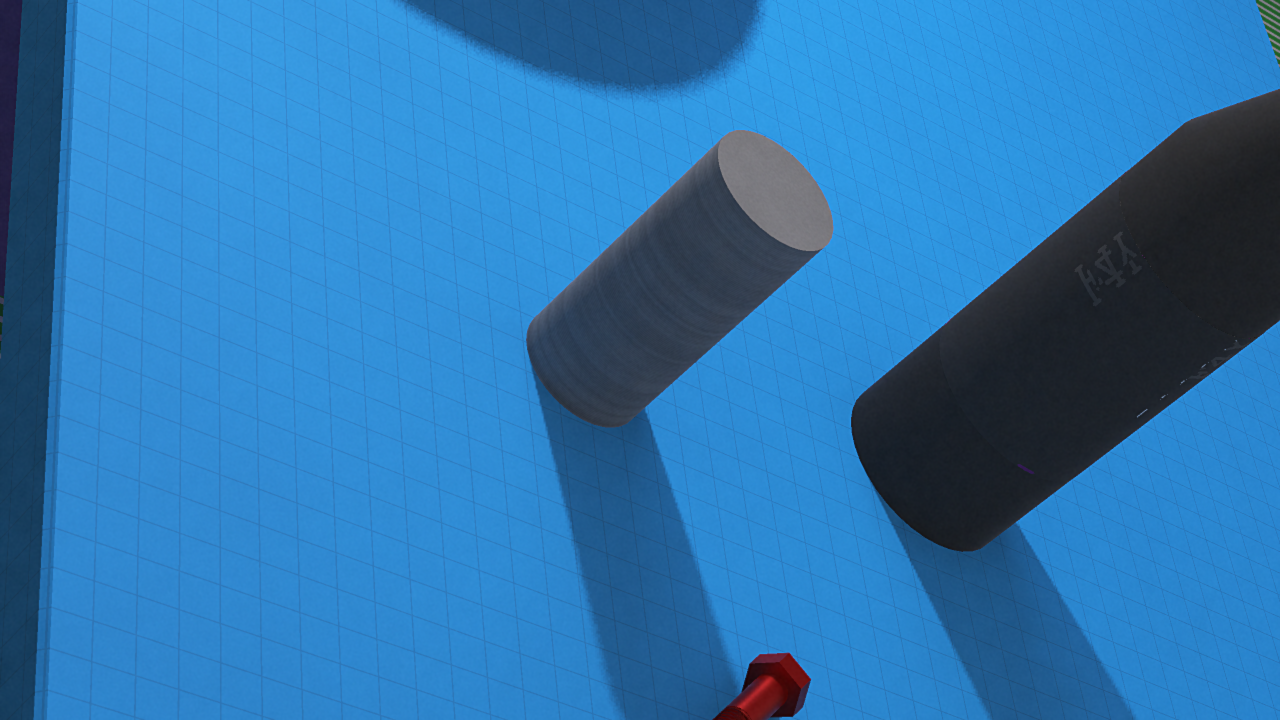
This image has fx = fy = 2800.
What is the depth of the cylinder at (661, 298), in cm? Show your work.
True size: about 9.2 cm
Opposite edges: (556, 399), (801, 165)
Size in pixels = sqrt((801 - 556)^2 + (399 - 165)^2) = 339 px
Depth = focal length * true size / size in pixels = 2800 * 9.2 / 339 = 76.0 cm
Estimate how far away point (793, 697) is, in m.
0.73
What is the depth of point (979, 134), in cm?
101.5
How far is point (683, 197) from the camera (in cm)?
73.0
